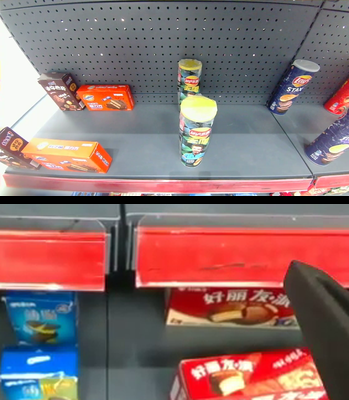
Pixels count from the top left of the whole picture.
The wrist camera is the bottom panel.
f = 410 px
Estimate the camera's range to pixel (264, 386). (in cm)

51.1 centimeters

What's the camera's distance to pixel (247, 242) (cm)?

26.0 centimeters

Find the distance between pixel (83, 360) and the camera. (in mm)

591 millimeters

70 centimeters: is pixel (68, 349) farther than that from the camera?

No

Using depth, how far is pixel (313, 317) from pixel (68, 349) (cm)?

38.8 centimeters

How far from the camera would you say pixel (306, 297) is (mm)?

121 millimeters

